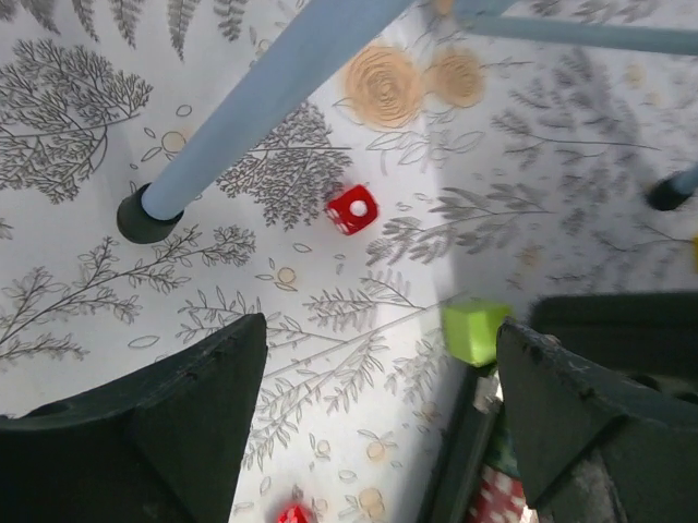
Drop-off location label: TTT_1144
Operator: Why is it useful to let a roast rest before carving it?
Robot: Resting lets the juices settle back into the meat so that fewer run out when it is cut.
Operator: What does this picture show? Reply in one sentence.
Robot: Two dark gripper fingers reach over a white surface with a printed plant pattern, where there are small red objects, a green block, light blue legs with dark feet and some dark items on the right.
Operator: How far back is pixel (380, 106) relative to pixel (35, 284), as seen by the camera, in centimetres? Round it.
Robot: 4
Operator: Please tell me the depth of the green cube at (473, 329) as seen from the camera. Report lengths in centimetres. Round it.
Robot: 21
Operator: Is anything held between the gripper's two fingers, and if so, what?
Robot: No, nothing is held between them
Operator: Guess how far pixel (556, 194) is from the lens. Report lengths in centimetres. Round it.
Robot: 25
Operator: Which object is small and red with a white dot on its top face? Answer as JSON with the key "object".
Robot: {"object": "die"}
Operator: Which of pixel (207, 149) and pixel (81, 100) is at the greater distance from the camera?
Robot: pixel (81, 100)
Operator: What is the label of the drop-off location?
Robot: TTT_1144
